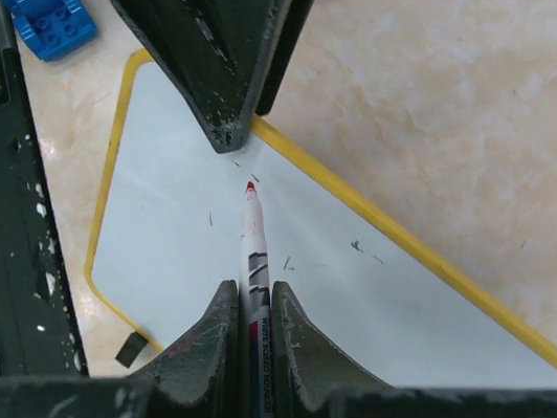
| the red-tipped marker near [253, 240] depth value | 15.4 cm. |
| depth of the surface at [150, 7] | 15.9 cm. |
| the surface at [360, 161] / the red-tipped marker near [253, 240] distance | 23.9 cm. |
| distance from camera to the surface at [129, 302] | 32.0 cm. |
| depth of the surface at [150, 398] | 3.2 cm. |
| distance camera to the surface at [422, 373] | 20.3 cm. |
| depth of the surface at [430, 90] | 38.7 cm. |
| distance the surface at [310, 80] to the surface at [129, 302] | 23.1 cm. |
